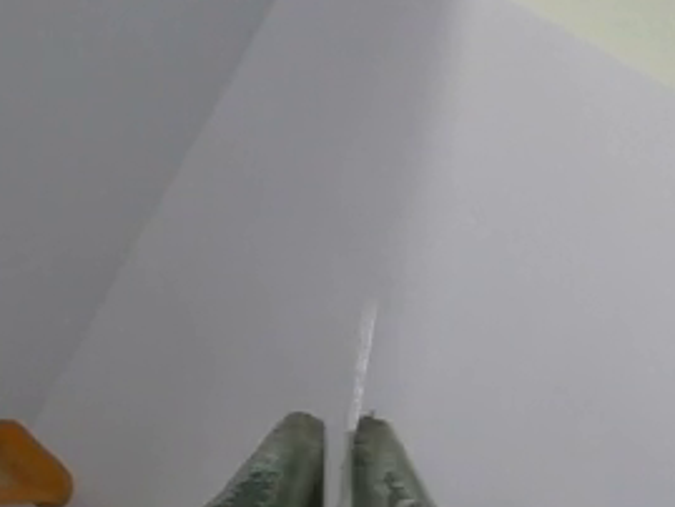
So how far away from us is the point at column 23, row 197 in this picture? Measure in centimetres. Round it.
About 95 cm

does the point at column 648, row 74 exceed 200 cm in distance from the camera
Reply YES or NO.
NO

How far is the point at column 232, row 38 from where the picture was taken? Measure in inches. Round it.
About 42 in

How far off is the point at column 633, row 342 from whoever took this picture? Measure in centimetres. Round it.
About 92 cm

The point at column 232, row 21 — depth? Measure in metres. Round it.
About 1.05 m

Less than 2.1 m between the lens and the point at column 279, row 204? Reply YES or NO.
YES

